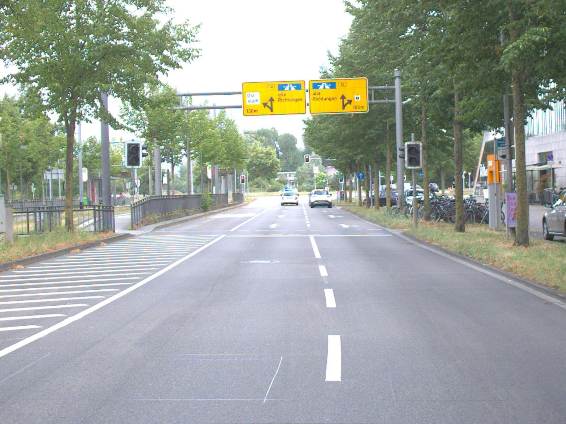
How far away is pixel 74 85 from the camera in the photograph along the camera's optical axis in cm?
3506

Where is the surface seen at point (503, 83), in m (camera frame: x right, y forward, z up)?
(5.32, 29.24, 3.07)

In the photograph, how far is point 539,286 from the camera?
18.2 metres

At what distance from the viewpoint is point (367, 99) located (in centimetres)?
6141

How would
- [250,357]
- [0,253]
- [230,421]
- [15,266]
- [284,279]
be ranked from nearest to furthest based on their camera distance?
[230,421] → [250,357] → [284,279] → [15,266] → [0,253]

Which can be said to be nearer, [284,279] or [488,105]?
[284,279]

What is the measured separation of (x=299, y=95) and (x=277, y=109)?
133 centimetres

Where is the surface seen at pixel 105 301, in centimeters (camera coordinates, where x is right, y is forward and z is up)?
(-243, 1661, -122)

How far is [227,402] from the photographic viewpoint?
869 centimetres

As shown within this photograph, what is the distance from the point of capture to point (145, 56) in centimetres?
3790

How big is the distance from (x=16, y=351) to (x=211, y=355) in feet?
6.23

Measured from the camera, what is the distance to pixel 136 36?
117ft

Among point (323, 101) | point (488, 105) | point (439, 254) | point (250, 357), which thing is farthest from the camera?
point (323, 101)

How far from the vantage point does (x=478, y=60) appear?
29.3 metres

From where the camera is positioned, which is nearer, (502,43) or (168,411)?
(168,411)

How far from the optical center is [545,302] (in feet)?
52.3

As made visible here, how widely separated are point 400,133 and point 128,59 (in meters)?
33.6

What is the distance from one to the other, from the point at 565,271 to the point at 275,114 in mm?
42752

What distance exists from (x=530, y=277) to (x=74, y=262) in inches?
407

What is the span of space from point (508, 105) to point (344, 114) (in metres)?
34.2

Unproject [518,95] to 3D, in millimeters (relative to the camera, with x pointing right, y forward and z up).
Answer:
(5803, 29804, 2846)

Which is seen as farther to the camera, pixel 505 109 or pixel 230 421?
pixel 505 109

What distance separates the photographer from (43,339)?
12.3m
